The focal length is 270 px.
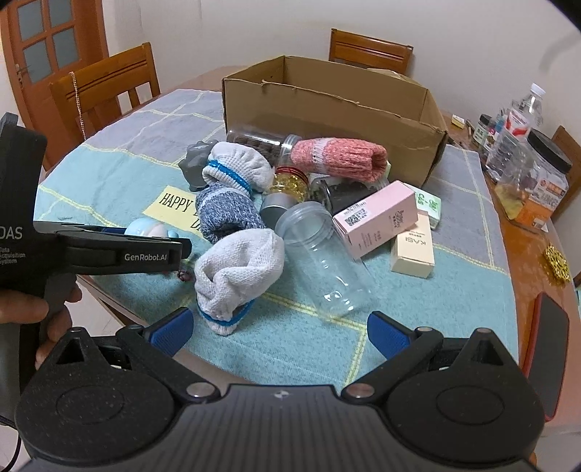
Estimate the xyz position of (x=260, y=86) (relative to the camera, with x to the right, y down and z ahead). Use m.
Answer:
(-0.026, -0.203, 0.295)

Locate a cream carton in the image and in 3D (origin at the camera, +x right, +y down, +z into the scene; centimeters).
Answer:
(413, 248), at (12.9, 0.0, 24.1)

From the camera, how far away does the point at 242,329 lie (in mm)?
210

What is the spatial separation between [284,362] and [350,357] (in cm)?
5.2

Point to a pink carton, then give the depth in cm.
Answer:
[378, 218], 23.0 cm

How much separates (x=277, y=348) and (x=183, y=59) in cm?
180.8

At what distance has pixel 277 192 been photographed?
0.846 feet

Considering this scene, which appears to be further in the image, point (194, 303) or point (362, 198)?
point (362, 198)

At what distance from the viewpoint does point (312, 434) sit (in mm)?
43

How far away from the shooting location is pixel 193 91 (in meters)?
0.568

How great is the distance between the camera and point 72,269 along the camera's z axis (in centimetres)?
11.2

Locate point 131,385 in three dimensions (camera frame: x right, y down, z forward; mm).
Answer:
(-36, 33, 52)

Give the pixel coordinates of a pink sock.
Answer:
(337,160)

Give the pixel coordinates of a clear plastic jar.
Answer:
(320, 261)

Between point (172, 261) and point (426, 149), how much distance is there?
11.52 inches

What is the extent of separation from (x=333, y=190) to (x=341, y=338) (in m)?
0.138

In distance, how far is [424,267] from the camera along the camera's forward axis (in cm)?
23.5

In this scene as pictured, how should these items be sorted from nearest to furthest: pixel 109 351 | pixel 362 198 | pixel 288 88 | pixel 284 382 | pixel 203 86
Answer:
pixel 109 351 < pixel 284 382 < pixel 362 198 < pixel 288 88 < pixel 203 86

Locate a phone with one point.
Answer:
(548, 349)

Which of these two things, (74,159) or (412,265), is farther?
(74,159)

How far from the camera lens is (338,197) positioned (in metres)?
0.253

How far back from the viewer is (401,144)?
281mm
